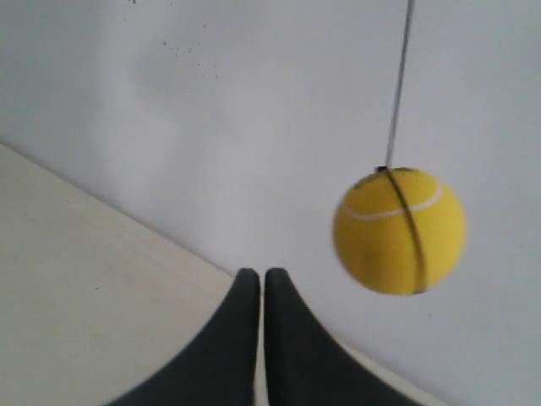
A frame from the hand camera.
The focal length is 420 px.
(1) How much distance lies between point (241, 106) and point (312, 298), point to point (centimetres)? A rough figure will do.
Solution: 25 centimetres
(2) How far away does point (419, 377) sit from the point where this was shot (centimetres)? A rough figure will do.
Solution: 48 centimetres
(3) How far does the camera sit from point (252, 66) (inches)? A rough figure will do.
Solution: 19 inches
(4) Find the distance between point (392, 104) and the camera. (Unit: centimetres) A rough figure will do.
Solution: 42 centimetres
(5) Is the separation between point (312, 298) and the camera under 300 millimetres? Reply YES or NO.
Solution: NO
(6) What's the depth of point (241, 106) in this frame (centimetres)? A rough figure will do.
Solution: 51 centimetres
